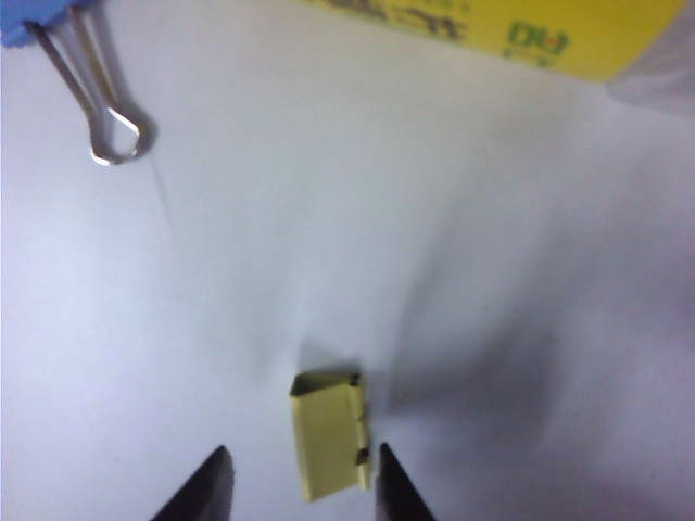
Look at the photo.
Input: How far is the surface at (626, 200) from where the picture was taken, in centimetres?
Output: around 9.3 centimetres
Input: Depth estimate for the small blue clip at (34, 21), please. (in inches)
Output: around 4.3 inches
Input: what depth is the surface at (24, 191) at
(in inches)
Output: around 4.9 inches
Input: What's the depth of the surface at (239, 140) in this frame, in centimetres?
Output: around 10.8 centimetres
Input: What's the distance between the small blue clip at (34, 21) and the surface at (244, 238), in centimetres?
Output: around 6.6 centimetres
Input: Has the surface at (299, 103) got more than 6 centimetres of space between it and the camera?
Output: yes
